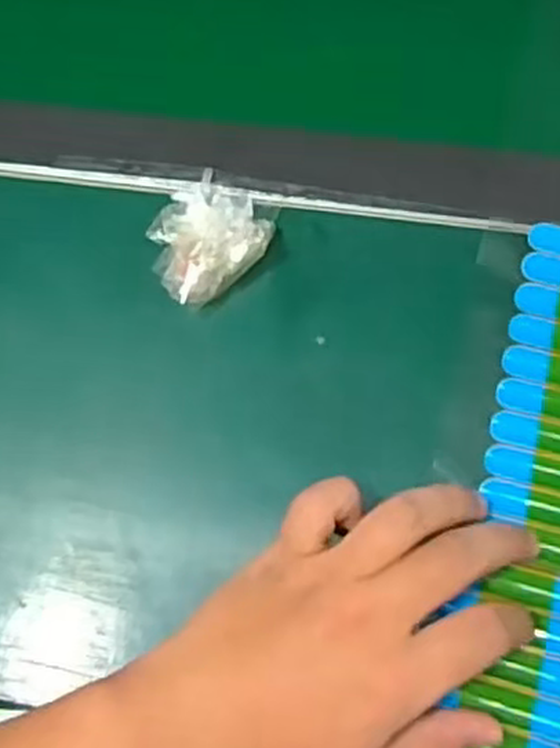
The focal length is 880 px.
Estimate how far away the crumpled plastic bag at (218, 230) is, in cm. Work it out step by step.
Edge pixels: (159, 281), (249, 196)
Real size ≈ 5.9 cm
Size in the image = √((249 - 159)² + (281 - 196)²) = 124 px
Depth = focal length · real size / size in the image = 880 · 5.9 / 124 = 41.9 cm
